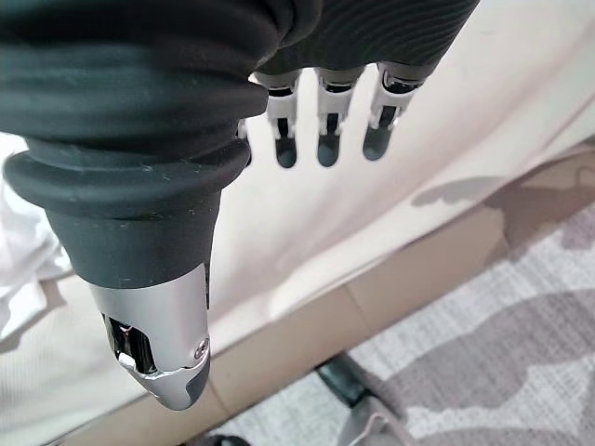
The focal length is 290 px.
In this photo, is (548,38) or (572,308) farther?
(572,308)

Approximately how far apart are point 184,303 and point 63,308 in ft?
0.67

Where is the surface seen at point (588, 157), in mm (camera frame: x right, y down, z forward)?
(408, -105, 386)

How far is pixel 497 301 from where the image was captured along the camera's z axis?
21.88 inches

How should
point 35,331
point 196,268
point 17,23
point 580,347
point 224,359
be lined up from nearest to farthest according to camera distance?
point 17,23, point 196,268, point 35,331, point 224,359, point 580,347

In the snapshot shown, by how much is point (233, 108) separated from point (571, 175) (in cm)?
51.2

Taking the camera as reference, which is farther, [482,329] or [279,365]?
[482,329]

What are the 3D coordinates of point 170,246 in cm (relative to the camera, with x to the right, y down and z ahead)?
(-2.2, 0.2, 5.7)

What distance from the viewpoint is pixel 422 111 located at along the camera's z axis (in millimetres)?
244

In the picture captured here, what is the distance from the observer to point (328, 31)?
0.262 ft

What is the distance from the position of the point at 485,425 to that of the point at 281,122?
0.63 meters

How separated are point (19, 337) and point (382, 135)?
0.906 ft

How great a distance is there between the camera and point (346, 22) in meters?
0.08

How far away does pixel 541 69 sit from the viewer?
260mm

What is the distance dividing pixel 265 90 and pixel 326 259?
0.25m

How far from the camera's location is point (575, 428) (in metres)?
0.47

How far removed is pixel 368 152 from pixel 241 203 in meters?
0.10

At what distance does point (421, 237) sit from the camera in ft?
1.12

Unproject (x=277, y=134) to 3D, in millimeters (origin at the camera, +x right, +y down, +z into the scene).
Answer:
(-3, -51, 146)

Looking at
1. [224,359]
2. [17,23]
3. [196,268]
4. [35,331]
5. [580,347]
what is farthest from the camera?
[580,347]

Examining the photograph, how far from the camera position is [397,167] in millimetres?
254

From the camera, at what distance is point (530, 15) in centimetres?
25.7

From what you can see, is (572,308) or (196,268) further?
(572,308)
